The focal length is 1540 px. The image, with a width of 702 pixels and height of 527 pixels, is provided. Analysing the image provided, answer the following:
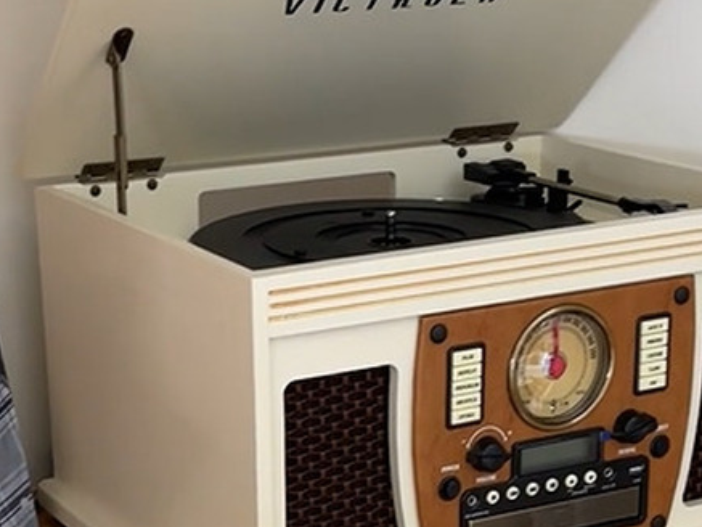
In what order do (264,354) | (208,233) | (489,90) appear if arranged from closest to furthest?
(264,354) < (208,233) < (489,90)

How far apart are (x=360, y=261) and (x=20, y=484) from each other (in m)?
0.41

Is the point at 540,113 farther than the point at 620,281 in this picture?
Yes

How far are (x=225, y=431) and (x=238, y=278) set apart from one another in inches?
4.7

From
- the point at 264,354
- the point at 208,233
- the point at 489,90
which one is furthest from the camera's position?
the point at 489,90

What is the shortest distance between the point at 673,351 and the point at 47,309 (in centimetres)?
53

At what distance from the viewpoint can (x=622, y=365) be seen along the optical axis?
1172mm

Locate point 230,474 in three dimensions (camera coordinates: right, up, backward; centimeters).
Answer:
(-8, -15, -107)

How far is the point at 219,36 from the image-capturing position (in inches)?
49.6

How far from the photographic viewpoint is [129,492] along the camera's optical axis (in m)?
1.23

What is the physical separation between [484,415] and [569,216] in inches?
10.9

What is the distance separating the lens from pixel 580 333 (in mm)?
1151

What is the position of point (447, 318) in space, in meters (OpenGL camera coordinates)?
(0.07, -0.04, -1.09)

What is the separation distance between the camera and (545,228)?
1264mm

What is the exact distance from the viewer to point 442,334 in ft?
3.56

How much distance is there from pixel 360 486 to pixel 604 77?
66 centimetres

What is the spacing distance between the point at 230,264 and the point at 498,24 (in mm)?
488

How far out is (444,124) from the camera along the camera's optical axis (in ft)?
4.98

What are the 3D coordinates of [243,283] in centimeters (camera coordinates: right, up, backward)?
(-7, -1, -101)

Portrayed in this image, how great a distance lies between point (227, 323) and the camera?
104 centimetres

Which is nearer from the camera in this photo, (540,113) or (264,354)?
(264,354)

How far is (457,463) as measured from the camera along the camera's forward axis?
112cm

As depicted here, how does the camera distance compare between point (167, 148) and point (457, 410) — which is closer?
point (457, 410)
